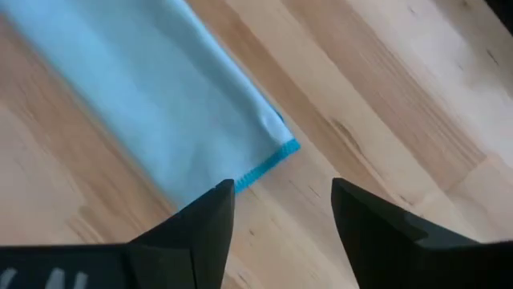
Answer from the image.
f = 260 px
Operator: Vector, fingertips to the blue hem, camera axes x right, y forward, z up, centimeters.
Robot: (1.0, 6.6, 1.9)
